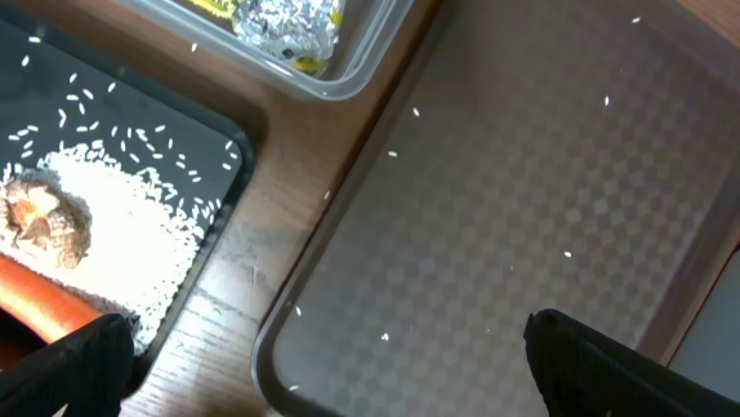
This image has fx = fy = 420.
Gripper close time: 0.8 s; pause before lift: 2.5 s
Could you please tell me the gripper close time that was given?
The gripper close time is 0.8 s.

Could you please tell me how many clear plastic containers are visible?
There is one clear plastic container.

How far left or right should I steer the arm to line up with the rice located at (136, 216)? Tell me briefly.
Probably 12.9 cm left.

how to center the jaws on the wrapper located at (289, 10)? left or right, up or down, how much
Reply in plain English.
2.7 cm left and 5.5 cm up to line up with the wrapper located at (289, 10).

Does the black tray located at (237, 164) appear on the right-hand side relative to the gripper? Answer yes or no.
No.

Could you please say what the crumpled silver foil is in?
The crumpled foil is in the clear plastic container.

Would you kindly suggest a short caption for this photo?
Scattered rice across trays on a wooden surface

